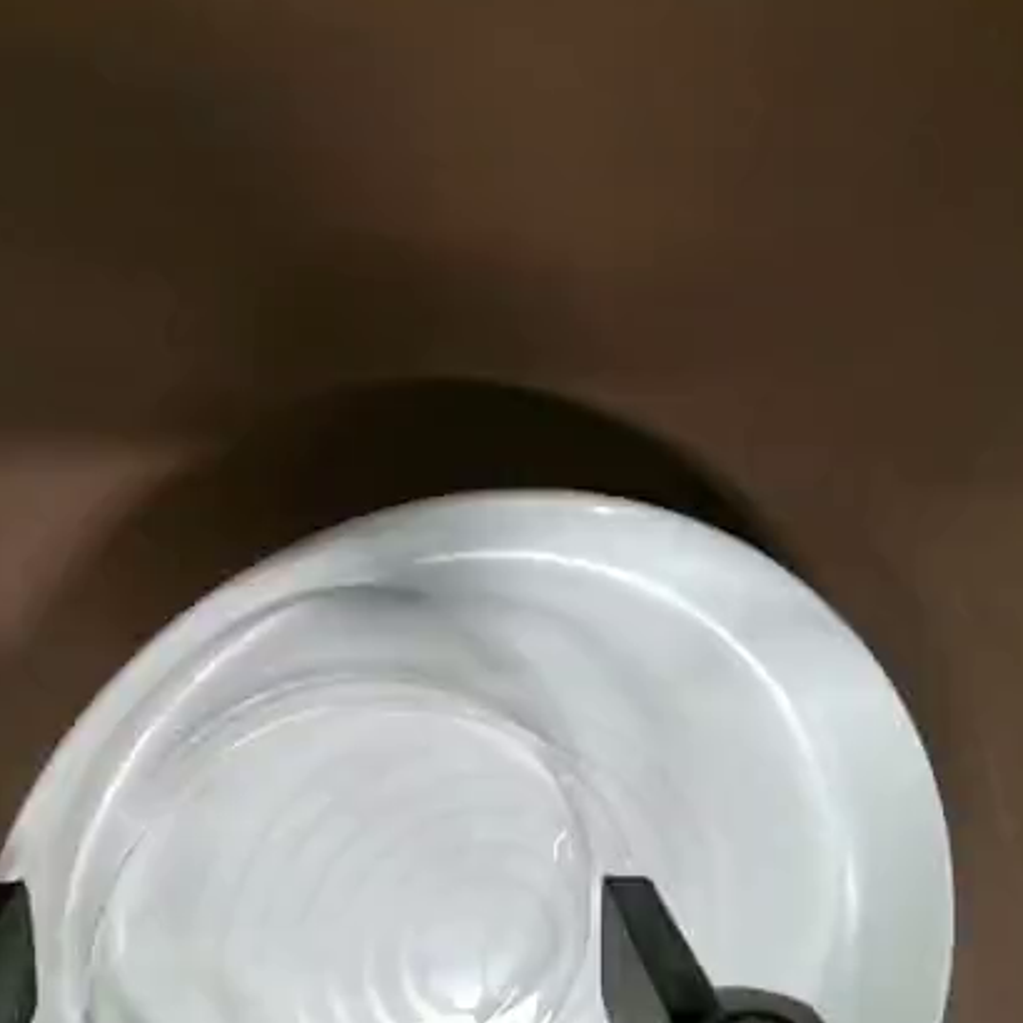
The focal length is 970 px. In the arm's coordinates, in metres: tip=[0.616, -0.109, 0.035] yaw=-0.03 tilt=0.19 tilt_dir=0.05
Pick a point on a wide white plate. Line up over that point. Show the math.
Wide white plate: pixel (754, 769)
Where the gripper would land: (308, 832)
Gap right in the picture ≈ 0.092 m
Gap up in the picture ≈ 0.006 m
Picture right, in the arm's axes = (cos(yaw), sin(yaw)) = (cos(-0.03), sin(-0.03)) = (1.000, -0.030)
Picture up, in the arm's axes = (-sin(yaw), cos(yaw)) = (0.030, 1.000)
Move = gap right × picture right + gap up × picture up = 0.092 × (1.000, -0.030) + 0.006 × (0.030, 1.000) = (0.092, 0.003) m
Target = tip + move = (0.616, -0.109) + (0.092, 0.003) = (0.708, -0.106) m
Distance to move = √(0.092² + 0.003²) = 0.092 m
Lined up already (within 0.02 m)? 0.092 ≥ 0.02, so no
